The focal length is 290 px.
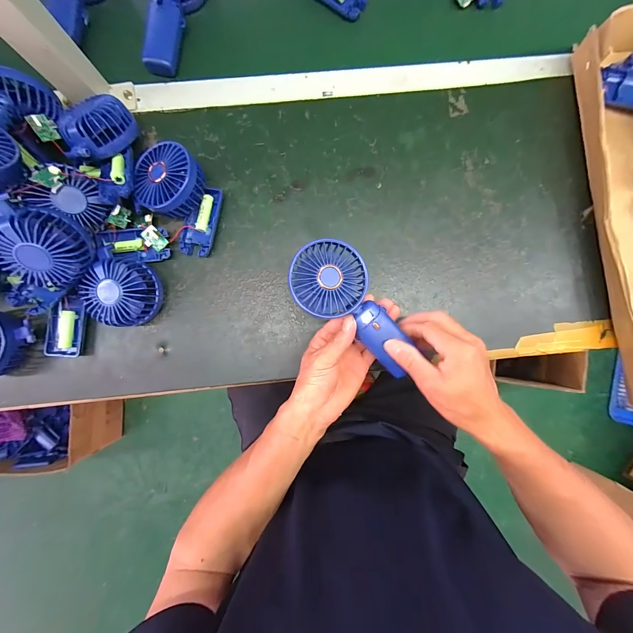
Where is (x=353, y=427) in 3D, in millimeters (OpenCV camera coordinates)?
(61, 182, 465)

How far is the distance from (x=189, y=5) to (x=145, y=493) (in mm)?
1369

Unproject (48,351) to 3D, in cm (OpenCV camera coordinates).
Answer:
(-34.9, 4.6, 37.2)

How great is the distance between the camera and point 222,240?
0.399 meters

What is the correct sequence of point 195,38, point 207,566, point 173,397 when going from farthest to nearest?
point 173,397 > point 195,38 > point 207,566

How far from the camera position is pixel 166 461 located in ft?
3.495

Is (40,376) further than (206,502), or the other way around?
(40,376)

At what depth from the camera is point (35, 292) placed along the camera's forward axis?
368 millimetres

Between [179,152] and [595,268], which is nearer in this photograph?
[179,152]

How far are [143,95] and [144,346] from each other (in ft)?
1.193

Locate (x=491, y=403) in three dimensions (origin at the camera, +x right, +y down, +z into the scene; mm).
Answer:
(175, 87, 285)

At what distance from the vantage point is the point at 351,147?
0.412 meters

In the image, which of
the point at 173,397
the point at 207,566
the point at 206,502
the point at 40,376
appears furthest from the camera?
the point at 173,397

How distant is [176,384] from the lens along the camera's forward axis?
0.377 metres

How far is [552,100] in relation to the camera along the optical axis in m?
0.422

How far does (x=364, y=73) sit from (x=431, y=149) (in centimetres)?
15.2

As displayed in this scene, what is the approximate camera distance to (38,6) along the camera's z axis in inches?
11.83

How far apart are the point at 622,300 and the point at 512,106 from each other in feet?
1.026

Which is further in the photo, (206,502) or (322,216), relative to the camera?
(322,216)

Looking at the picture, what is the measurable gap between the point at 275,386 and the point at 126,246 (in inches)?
11.91

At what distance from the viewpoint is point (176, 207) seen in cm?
36.1

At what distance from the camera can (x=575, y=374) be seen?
881mm

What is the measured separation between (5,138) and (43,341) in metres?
0.236
